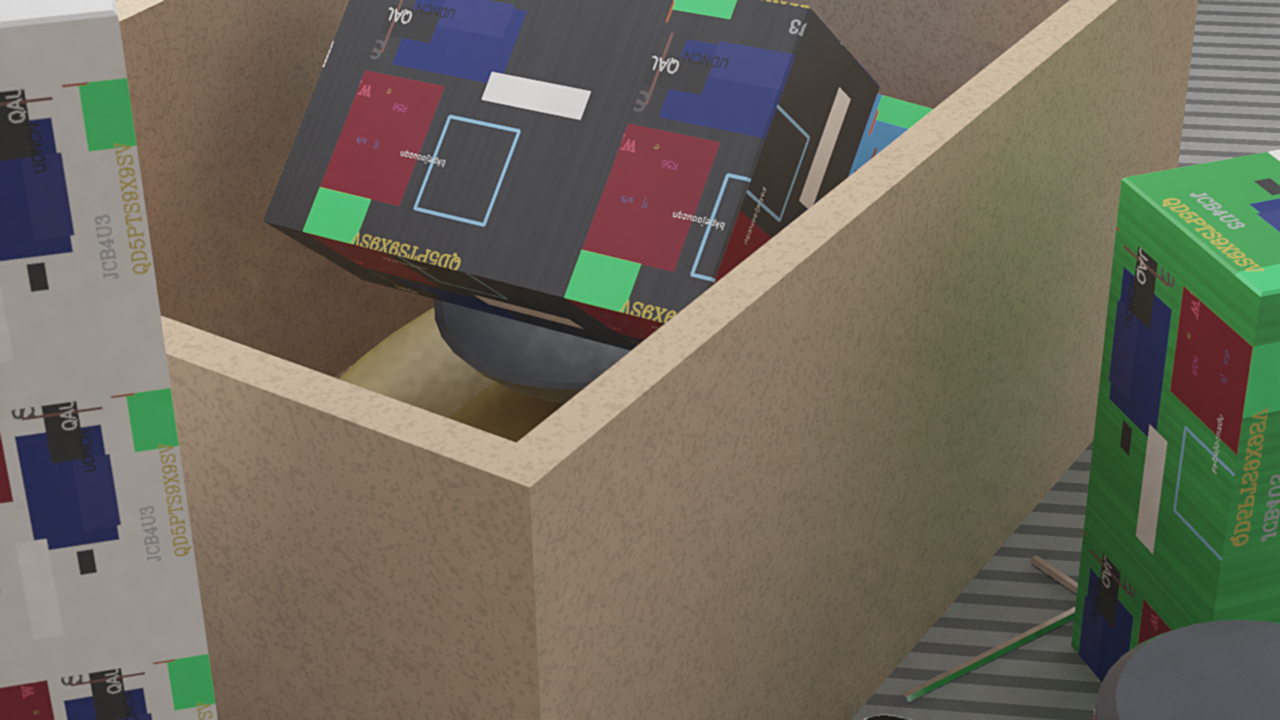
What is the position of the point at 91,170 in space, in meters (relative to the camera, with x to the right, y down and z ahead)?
(-0.095, -0.033, 0.395)

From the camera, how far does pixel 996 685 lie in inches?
26.67

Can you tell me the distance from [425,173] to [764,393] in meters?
0.166

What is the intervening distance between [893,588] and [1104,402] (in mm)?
82

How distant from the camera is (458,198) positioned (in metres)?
0.666

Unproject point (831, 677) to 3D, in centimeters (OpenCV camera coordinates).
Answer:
(5.4, 9.0, 64.2)

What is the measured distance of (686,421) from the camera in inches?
20.53

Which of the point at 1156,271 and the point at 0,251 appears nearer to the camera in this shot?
the point at 0,251

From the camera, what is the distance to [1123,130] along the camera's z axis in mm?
726

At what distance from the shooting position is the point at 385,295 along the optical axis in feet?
2.754

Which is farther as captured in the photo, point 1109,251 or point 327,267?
point 327,267

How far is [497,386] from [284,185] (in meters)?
0.107

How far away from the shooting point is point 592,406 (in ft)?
1.626

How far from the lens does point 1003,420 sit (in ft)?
2.314

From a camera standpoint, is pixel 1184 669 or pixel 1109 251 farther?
pixel 1109 251

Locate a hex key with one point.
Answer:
[1004, 646]

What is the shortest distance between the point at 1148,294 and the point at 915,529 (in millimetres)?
105

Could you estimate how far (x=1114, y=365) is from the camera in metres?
0.633
